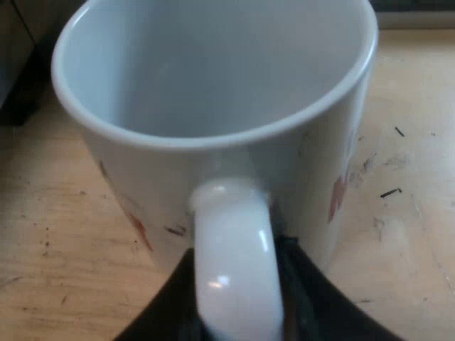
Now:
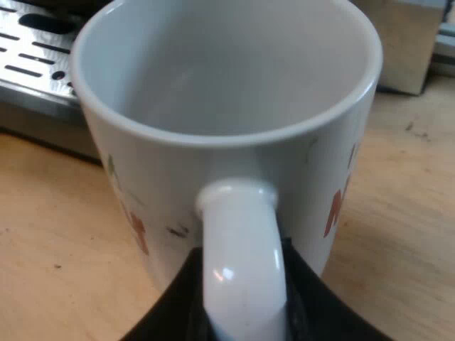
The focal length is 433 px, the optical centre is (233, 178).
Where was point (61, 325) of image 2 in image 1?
out of view
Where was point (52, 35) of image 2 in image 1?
out of view
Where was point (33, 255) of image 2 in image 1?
out of view
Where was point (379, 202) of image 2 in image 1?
[123, 240]
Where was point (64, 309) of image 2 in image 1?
out of view
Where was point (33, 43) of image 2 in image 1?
out of view
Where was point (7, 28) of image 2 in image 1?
out of view
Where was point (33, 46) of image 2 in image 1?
out of view
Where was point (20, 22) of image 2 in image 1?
out of view
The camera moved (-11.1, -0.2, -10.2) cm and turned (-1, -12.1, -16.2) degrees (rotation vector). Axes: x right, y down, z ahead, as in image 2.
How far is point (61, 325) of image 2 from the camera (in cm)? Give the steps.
Same point in image 1: out of view, so can't triangulate
Estimated depth ~ 26.1 cm
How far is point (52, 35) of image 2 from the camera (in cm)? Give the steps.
Same point in image 1: out of view, so can't triangulate
Estimated depth ~ 35.5 cm
